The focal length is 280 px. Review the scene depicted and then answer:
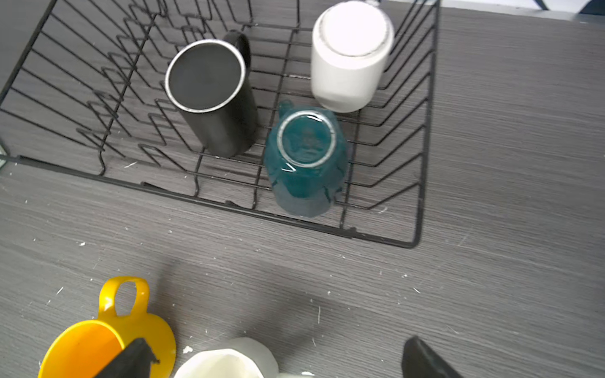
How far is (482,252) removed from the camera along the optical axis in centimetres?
33.6

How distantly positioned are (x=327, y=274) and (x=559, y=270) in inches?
9.69

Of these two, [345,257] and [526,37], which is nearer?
[345,257]

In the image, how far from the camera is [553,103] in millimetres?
391

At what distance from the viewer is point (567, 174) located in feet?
1.188

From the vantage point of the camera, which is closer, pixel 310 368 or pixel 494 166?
pixel 310 368

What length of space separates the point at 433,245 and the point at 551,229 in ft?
0.421

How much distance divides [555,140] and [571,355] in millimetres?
225

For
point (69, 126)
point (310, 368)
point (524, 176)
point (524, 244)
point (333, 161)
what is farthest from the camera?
point (69, 126)

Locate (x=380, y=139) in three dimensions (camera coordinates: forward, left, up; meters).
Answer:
(0.381, -0.099, 0.061)

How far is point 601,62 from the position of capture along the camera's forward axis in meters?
0.407

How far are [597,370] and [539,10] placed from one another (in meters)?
0.446

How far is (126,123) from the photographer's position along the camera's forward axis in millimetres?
399

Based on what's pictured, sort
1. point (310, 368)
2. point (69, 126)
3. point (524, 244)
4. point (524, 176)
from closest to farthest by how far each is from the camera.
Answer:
point (310, 368), point (524, 244), point (524, 176), point (69, 126)

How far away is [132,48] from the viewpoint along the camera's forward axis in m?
0.443

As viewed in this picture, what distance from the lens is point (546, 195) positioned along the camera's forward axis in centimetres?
35.5

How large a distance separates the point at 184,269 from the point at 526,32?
551mm

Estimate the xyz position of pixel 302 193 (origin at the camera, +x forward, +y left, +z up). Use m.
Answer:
(0.246, 0.002, -0.004)

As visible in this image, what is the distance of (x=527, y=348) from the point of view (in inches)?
12.10

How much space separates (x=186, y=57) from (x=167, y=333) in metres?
0.277

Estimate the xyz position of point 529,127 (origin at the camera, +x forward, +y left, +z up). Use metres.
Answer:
(0.382, -0.281, 0.072)

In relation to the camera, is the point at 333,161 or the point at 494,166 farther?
the point at 494,166

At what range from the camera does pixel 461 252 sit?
33.7 cm
